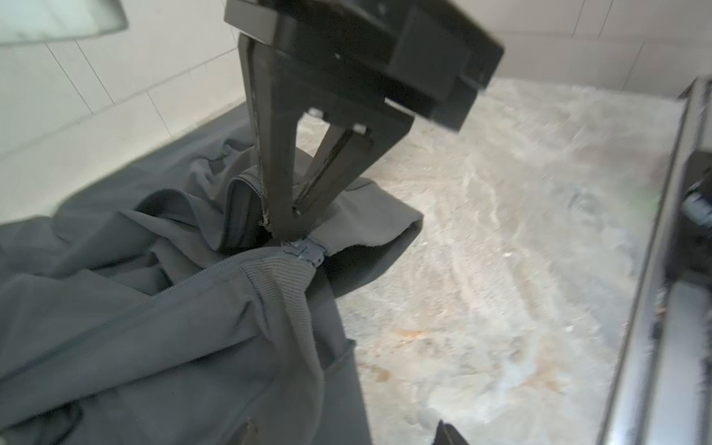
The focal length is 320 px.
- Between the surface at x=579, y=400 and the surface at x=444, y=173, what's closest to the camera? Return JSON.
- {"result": "surface at x=579, y=400"}
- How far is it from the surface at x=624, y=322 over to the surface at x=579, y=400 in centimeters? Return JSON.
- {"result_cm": 7.6}
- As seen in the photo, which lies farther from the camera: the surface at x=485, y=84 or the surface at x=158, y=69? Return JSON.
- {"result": "surface at x=158, y=69"}
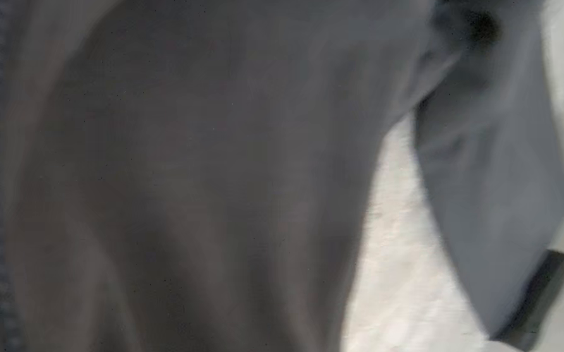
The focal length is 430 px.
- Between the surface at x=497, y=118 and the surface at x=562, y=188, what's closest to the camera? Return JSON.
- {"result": "surface at x=497, y=118"}
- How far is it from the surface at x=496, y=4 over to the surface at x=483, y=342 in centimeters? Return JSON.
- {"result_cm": 35.7}
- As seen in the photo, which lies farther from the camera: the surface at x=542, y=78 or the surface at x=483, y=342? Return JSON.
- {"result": "surface at x=483, y=342"}
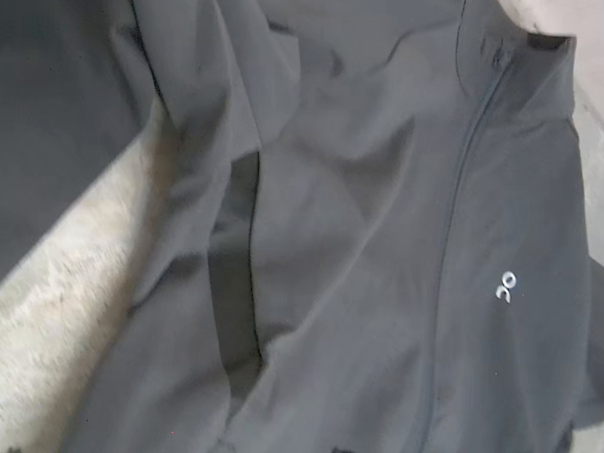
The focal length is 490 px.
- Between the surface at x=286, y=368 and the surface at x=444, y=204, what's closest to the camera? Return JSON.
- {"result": "surface at x=286, y=368"}
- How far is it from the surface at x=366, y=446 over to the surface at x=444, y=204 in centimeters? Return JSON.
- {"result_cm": 16.7}
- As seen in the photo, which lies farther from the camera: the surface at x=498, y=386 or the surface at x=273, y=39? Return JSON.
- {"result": "surface at x=498, y=386"}
